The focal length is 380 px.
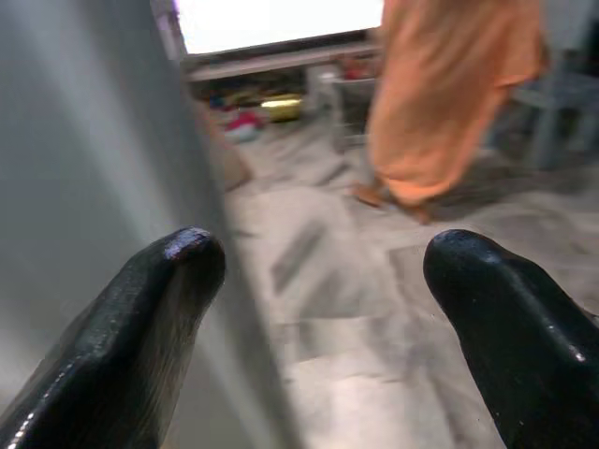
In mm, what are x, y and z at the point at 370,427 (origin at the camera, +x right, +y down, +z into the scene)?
(143, 428, 798)

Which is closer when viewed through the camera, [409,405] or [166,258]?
[166,258]

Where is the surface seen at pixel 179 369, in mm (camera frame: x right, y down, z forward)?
(-26, 30, 80)

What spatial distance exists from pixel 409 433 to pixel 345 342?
0.236 m

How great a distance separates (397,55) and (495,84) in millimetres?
264

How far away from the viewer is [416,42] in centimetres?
92.6

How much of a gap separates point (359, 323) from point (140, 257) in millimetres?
943

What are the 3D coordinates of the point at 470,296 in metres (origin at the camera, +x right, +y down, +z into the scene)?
(0.037, 0.016, 0.084)

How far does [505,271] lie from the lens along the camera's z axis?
0.074 meters

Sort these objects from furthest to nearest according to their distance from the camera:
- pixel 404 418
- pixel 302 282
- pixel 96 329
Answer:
pixel 302 282
pixel 404 418
pixel 96 329

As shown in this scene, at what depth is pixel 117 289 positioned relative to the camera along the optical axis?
6.8 cm

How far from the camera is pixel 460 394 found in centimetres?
82.5

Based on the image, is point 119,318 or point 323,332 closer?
point 119,318

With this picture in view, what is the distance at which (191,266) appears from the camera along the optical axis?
8.3 cm

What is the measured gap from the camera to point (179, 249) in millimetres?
83

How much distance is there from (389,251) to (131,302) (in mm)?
1126

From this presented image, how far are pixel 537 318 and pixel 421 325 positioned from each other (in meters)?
0.948

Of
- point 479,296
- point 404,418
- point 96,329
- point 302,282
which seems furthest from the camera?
point 302,282

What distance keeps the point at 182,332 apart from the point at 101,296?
0.059 feet

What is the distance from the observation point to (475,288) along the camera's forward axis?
0.082m

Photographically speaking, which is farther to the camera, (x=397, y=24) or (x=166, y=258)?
(x=397, y=24)

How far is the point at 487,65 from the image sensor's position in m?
0.942

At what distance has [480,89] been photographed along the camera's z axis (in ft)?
3.218
